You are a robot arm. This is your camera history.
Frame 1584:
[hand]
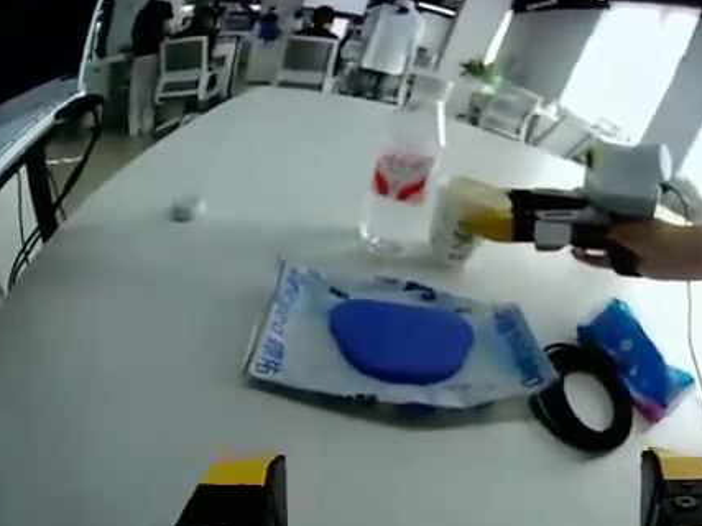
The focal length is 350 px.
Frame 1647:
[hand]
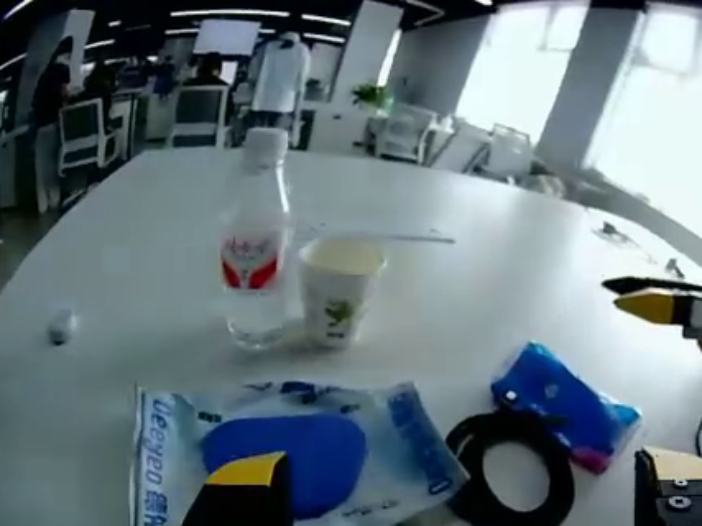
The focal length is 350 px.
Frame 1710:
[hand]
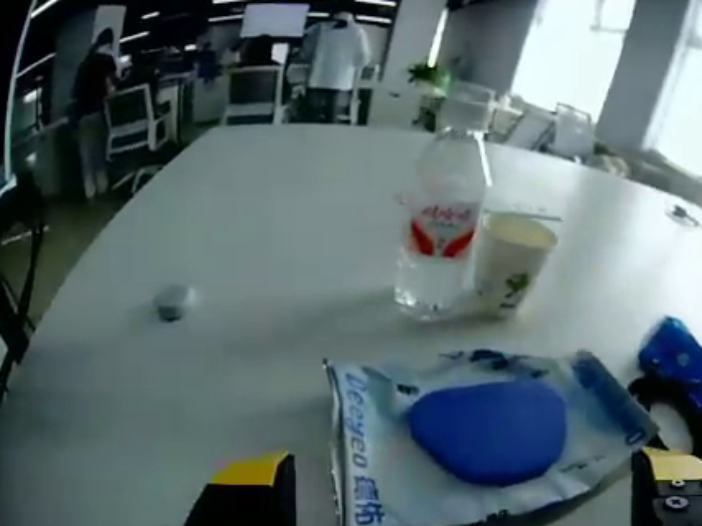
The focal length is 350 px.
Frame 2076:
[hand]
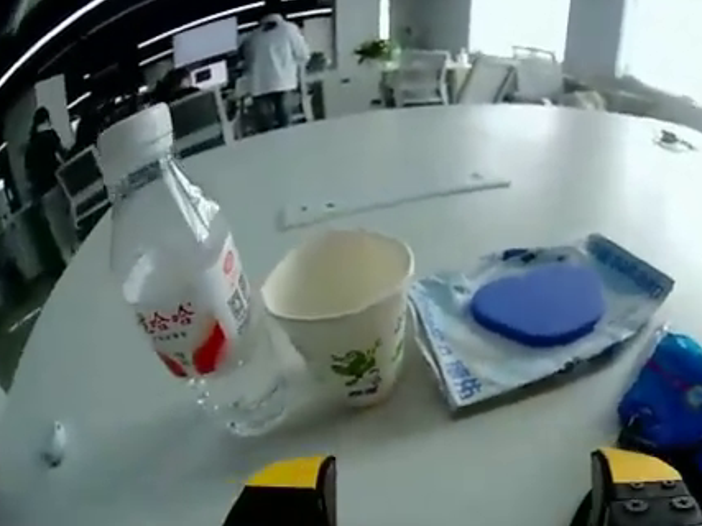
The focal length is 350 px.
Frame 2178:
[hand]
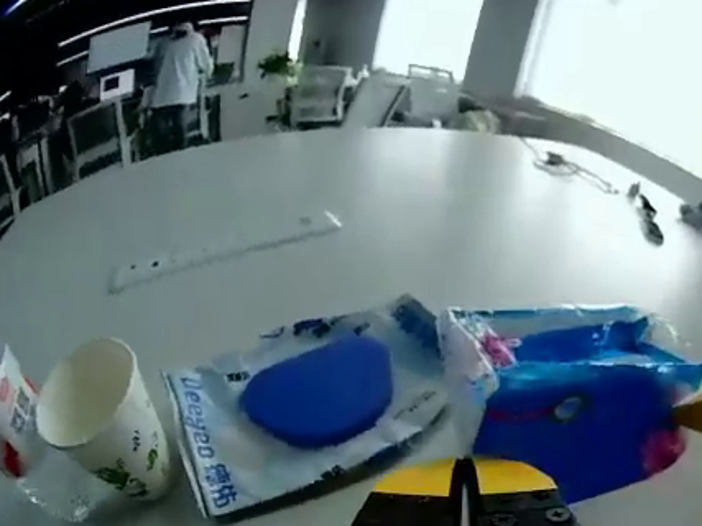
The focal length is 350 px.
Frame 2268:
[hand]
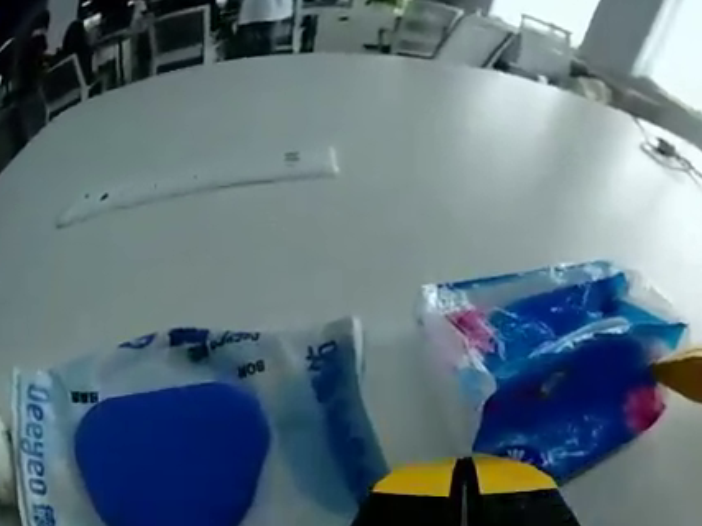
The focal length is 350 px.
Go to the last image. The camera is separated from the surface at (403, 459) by 133 millimetres.
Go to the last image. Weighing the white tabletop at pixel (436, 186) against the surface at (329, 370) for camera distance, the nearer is the surface at (329, 370).
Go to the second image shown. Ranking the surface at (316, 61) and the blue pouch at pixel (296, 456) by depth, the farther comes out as the surface at (316, 61).
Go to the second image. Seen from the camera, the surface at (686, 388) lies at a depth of 288 millimetres.
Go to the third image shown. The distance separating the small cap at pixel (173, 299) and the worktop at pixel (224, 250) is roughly 100 millimetres.
